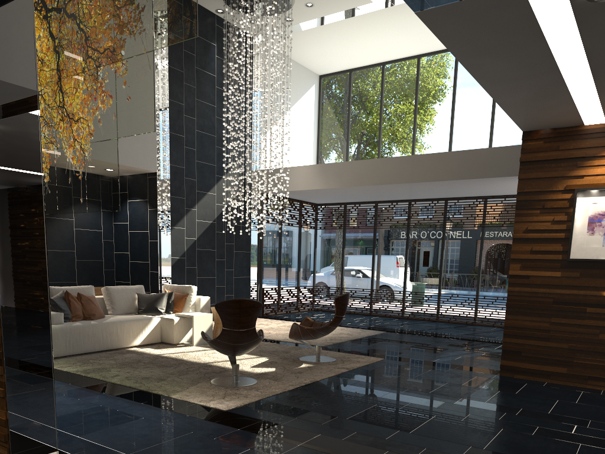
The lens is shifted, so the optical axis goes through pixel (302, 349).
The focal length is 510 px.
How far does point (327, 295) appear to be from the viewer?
13447mm

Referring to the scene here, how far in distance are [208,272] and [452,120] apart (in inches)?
248

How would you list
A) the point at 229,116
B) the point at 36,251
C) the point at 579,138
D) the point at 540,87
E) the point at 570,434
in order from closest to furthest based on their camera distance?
the point at 36,251 → the point at 570,434 → the point at 540,87 → the point at 579,138 → the point at 229,116

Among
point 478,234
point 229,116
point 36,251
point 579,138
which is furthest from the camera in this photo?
point 478,234

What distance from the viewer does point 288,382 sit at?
17.9 ft

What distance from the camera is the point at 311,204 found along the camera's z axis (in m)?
13.0

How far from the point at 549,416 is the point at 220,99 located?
8.81m

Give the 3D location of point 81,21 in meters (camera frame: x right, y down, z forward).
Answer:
(-1.81, -2.68, 4.17)

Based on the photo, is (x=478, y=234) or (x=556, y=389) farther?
(x=478, y=234)

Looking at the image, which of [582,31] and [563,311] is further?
[563,311]

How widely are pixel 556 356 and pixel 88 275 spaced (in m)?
8.07

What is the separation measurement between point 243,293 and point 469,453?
334 inches

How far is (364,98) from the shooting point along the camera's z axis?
12283 millimetres

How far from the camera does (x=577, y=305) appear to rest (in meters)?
5.63

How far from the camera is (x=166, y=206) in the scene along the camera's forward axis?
9.37 metres

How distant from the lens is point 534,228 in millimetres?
5755

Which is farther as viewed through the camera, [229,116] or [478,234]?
[478,234]

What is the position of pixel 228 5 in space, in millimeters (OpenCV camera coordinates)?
(-1374, -6368, 9440)

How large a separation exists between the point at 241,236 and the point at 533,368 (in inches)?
280

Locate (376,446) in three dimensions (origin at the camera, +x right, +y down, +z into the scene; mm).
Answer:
(533, 694, 3665)

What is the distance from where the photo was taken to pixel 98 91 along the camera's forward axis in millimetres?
4153

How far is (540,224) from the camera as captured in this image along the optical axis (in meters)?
5.73

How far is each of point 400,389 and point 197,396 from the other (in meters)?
2.09
